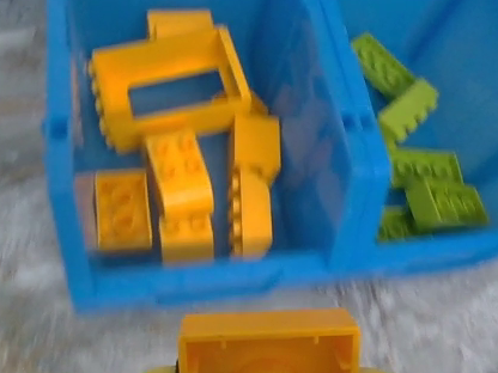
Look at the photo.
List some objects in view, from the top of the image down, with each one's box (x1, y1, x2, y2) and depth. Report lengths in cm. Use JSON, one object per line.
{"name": "green toy brick", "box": [352, 33, 414, 99], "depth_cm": 40.6}
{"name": "green toy brick", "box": [378, 79, 438, 143], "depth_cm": 36.3}
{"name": "green toy brick", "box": [389, 148, 463, 189], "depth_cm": 36.6}
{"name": "green toy brick", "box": [406, 179, 488, 231], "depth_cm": 31.9}
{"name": "green toy brick", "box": [378, 207, 417, 241], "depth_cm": 33.5}

